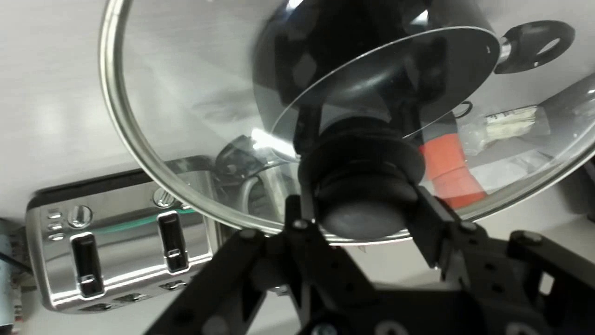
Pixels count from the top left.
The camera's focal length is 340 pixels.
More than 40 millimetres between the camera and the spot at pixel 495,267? yes
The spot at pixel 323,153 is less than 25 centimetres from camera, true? yes
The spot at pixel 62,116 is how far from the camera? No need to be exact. 38 centimetres
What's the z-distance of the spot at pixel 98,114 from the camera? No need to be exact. 39 centimetres
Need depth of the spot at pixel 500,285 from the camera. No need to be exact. 9 centimetres
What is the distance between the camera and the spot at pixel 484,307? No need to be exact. 8 centimetres
